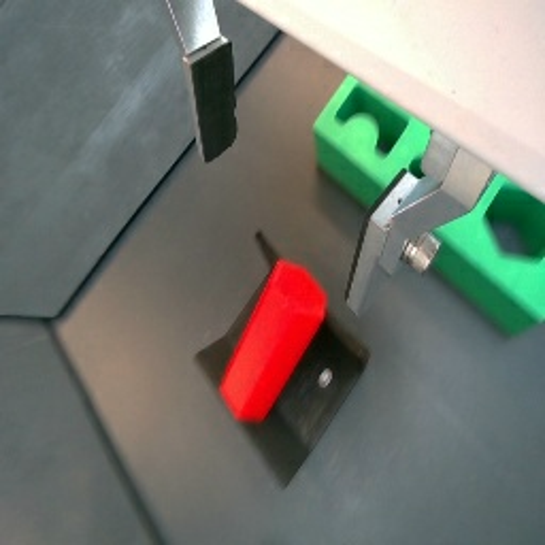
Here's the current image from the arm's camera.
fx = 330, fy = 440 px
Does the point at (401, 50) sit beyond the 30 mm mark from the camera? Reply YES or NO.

YES

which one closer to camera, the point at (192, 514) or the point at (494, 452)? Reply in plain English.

The point at (494, 452) is the nearer one.

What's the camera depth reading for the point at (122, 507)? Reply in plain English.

The depth is 315 mm.

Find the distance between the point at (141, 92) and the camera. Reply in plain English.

Maybe 387 mm.

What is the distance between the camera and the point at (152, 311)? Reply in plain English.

I'd estimate 377 mm.

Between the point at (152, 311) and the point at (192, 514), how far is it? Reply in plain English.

Best guess: 164 mm.

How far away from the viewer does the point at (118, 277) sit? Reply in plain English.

The camera is 397 mm from the point at (118, 277).

